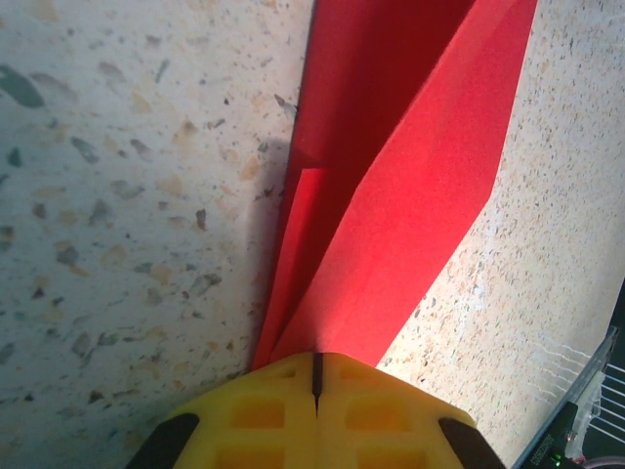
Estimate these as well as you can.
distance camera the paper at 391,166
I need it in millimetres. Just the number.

90

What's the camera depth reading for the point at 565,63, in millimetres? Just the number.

158

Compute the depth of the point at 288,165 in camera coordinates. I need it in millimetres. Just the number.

74

